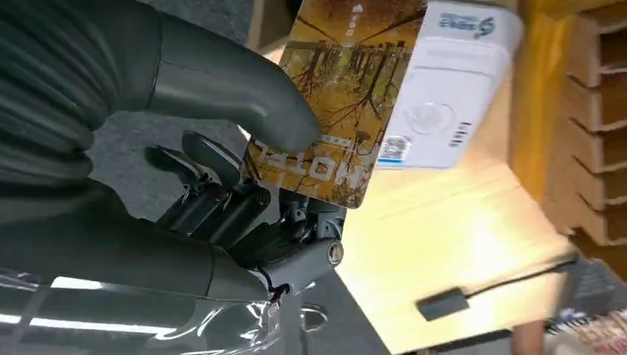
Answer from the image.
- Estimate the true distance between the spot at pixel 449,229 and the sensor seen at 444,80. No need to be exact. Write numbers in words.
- Two hundred eighteen millimetres
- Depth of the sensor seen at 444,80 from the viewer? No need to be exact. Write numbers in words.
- Two hundred twenty-four millimetres
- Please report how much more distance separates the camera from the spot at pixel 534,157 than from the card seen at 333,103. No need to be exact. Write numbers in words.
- One hundred thirty-nine millimetres
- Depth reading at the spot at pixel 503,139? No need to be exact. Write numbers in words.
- Two hundred ninety-seven millimetres
